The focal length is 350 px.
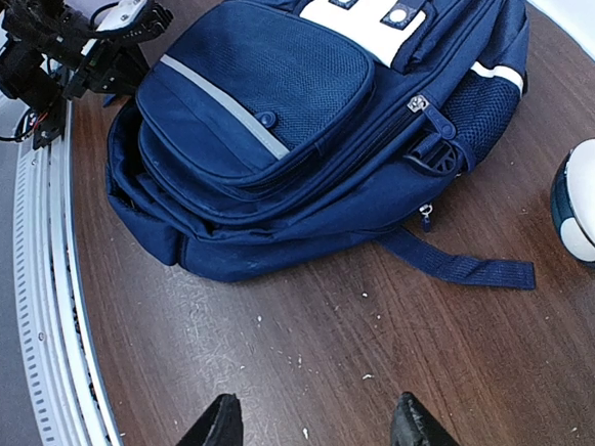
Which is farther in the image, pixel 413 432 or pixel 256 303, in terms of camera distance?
pixel 256 303

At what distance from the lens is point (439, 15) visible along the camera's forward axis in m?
0.229

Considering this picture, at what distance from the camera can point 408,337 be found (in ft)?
0.843

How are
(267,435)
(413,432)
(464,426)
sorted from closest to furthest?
(413,432), (464,426), (267,435)

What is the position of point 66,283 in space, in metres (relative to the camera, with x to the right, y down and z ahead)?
(-0.274, 0.071, 0.344)

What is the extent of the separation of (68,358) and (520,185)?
0.503 m

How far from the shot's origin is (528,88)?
315 mm

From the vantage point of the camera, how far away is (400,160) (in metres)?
0.243

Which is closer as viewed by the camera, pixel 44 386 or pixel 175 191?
pixel 175 191

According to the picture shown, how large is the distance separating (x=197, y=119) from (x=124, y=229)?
17.1 cm

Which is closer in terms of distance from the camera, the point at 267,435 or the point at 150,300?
the point at 267,435

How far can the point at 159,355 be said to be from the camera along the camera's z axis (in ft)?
0.960

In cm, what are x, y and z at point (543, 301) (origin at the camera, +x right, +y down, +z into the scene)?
(20.9, 6.7, 23.9)

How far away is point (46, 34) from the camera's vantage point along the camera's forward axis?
240mm

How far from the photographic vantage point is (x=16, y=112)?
51.8 cm

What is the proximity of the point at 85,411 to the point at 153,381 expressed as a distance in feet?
0.340

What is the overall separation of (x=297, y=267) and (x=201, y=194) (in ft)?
0.338

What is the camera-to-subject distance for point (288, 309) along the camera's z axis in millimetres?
285

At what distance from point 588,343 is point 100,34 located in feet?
1.701

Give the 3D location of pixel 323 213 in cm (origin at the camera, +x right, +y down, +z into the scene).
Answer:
(1.8, -0.7, 24.0)

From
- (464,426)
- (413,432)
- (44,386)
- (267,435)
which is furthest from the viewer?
(44,386)

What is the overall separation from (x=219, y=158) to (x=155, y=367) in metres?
0.204

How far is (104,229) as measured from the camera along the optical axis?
0.358 meters
